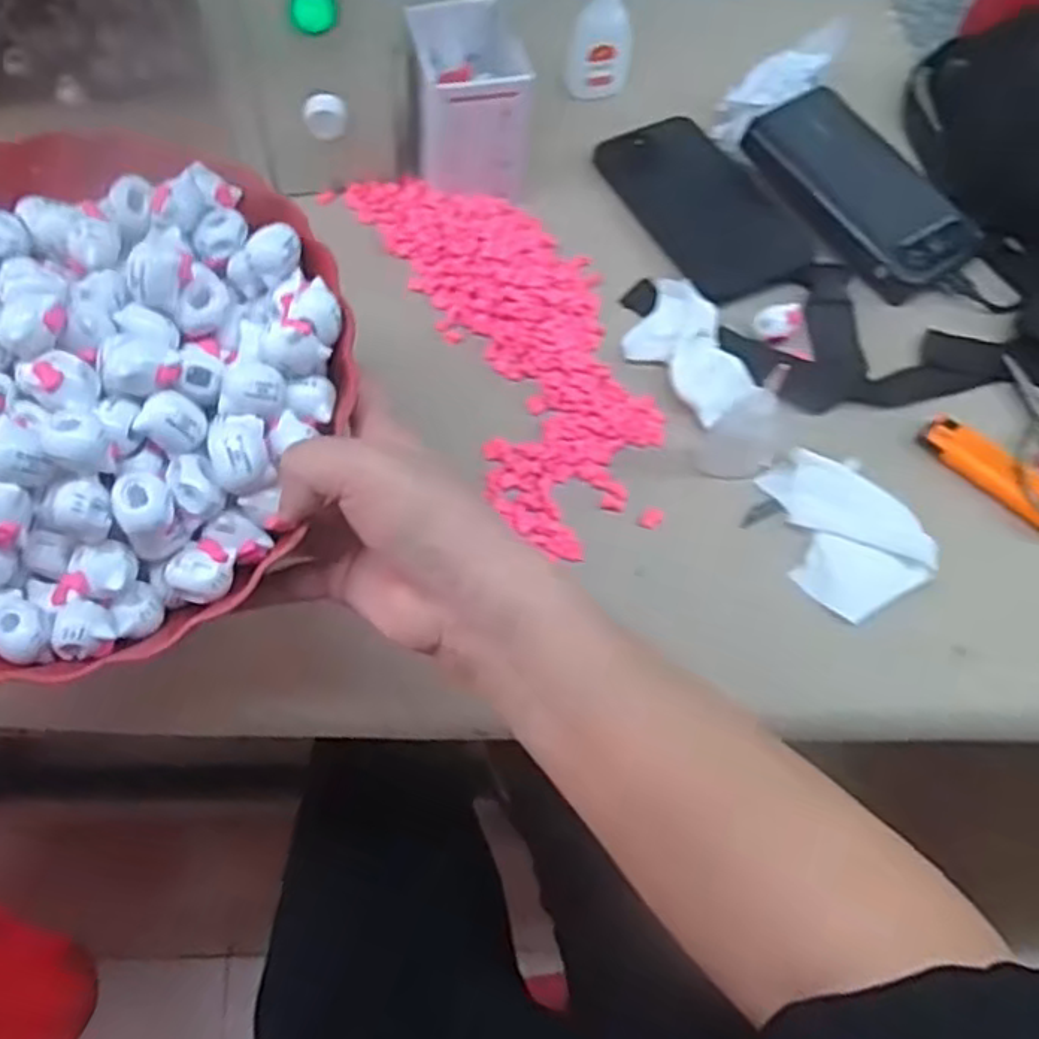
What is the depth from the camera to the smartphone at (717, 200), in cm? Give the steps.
Edges: (624, 133), (776, 286)
True size across the line of sight ≈ 14.5 cm
Size in pixels = √((776 - 624)² + (286 - 133)²) = 216 px
Focal length ≈ 890 px
Depth = focal length · true size / size in pixels = 890 · 14.5 / 216 = 59.7 cm
